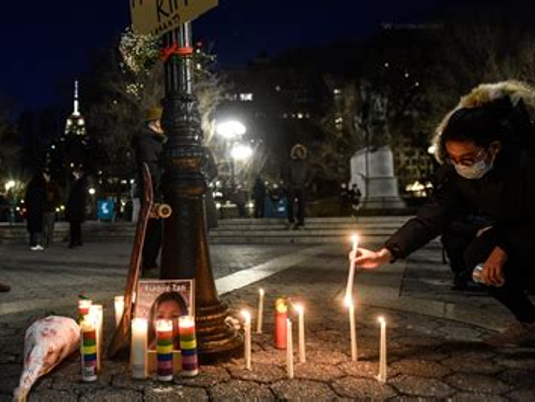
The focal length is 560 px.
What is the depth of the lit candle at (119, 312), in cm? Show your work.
Edge pixels: (116, 295), (117, 325)
Physical size ≈ 19.4 cm
Apparent size = √((117 - 116)² + (325 - 295)²) = 30 px
Depth = focal length · physical size / apparent size = 560 · 19.4 / 30 = 362.1 cm
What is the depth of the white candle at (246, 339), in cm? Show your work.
Edge pixels: (245, 309), (250, 370)
Physical size ≈ 34.4 cm
Apparent size = √((250 - 245)² + (370 - 309)²) = 61 px
Depth = focal length · physical size / apparent size = 560 · 34.4 / 61 = 315.8 cm
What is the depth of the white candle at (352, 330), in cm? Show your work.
Edge pixels: (351, 300), (354, 361)
Physical size ≈ 34.8 cm
Apparent size = √((354 - 351)² + (361 - 300)²) = 61 px
Depth = focal length · physical size / apparent size = 560 · 34.8 / 61 = 319.5 cm
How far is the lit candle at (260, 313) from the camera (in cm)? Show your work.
Edge pixels: (261, 287), (259, 333)
Physical size ≈ 33.4 cm
Apparent size = √((261 - 259)² + (333 - 287)²) = 46 px
Depth = focal length · physical size / apparent size = 560 · 33.4 / 46 = 406.6 cm
